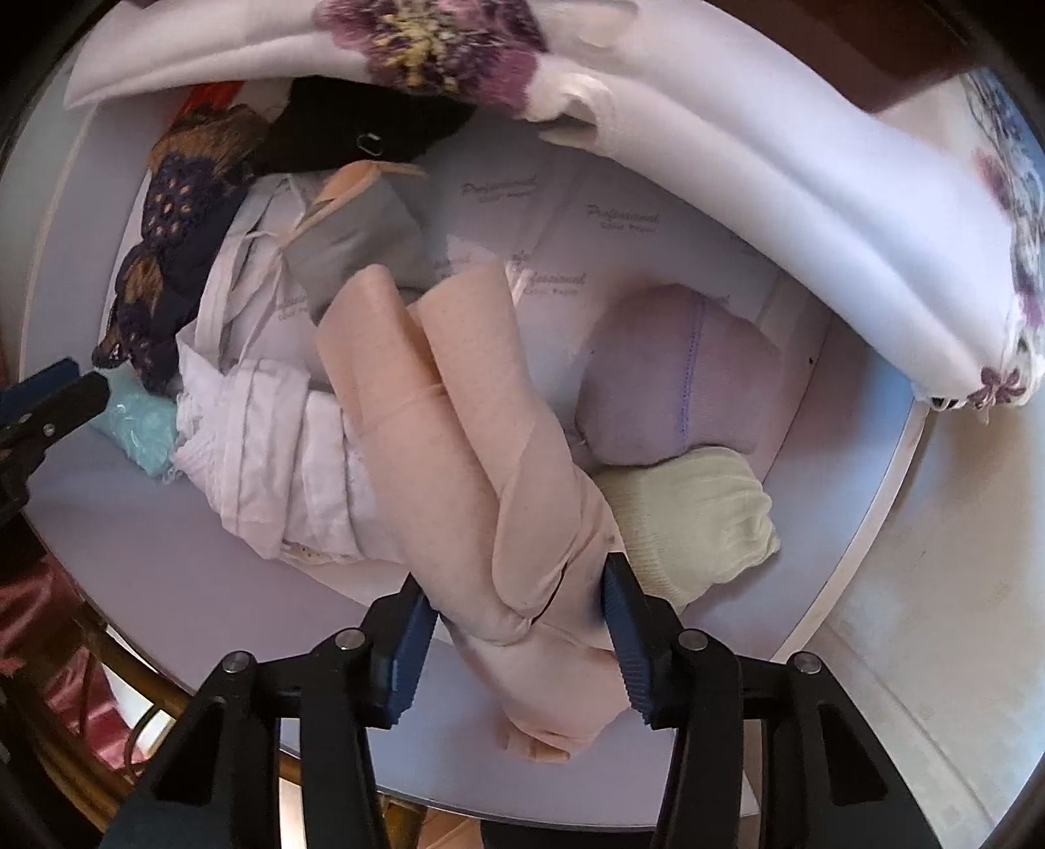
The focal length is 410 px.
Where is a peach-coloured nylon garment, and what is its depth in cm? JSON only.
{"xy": [506, 535], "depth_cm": 9.8}
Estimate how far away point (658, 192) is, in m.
0.182
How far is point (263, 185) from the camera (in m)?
0.163
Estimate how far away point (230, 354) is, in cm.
20.4
